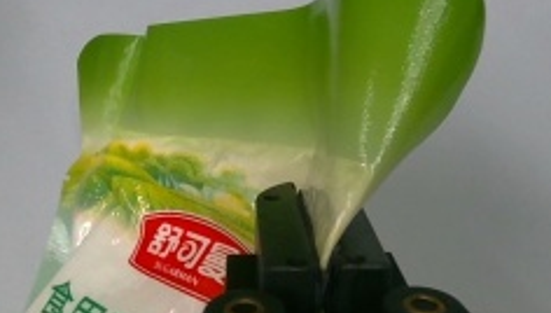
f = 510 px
Of the spot at pixel (220,230) and the spot at pixel (365,47), the camera is farther from the spot at pixel (220,230).
Compared with the spot at pixel (421,122), the spot at pixel (57,61) is farther from the lens by 0.145m.
Depth comparison of the spot at pixel (435,145) and the spot at pixel (213,286): the farther is the spot at pixel (435,145).
The depth at the spot at pixel (120,120) is 0.166m.
The direct distance between the spot at pixel (435,145) and the spot at pixel (57,61) works out to 0.174m.
A string stretched from the spot at pixel (213,286) to the spot at pixel (421,122) would measure 0.055m.
